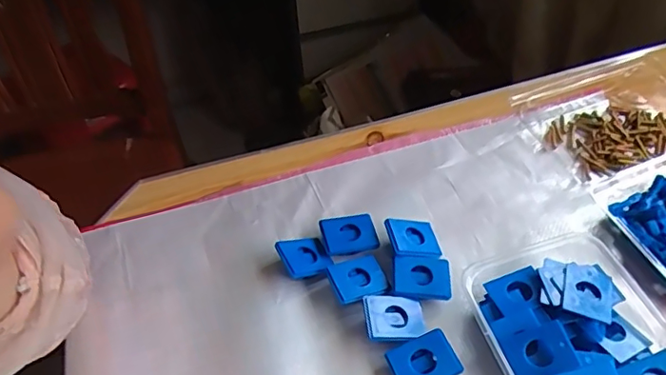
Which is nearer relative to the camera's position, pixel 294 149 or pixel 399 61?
pixel 294 149

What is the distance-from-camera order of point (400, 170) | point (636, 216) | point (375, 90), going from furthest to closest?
1. point (375, 90)
2. point (400, 170)
3. point (636, 216)

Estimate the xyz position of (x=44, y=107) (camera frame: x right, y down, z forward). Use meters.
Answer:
(-0.522, -0.145, 0.966)

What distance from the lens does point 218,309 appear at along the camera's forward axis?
417 mm

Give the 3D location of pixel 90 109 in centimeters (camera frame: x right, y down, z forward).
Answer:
(-46.9, -15.0, 103.5)

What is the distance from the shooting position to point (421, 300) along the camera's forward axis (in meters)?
0.404

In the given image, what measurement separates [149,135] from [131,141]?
0.122 ft

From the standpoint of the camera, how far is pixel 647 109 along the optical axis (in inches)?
21.06

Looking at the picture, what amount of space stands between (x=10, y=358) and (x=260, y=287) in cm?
20.0

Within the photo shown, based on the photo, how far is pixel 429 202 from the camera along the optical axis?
0.480m

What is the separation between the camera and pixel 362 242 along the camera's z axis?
436 millimetres

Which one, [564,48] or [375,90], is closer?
[564,48]

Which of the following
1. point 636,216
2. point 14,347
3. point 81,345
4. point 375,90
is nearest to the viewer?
point 14,347

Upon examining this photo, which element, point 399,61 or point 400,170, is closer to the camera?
point 400,170

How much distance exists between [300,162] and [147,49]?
1.091 m

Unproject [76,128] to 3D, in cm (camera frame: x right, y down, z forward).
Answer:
(-47.5, -11.0, 99.1)

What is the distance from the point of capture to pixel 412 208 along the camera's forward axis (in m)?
0.476

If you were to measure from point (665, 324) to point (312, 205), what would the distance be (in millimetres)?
288

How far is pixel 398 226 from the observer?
0.434m

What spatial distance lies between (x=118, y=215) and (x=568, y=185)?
1.325 ft

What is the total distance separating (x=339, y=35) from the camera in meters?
1.307

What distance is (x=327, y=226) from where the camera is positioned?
1.451ft

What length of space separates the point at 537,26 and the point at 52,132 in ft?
2.923
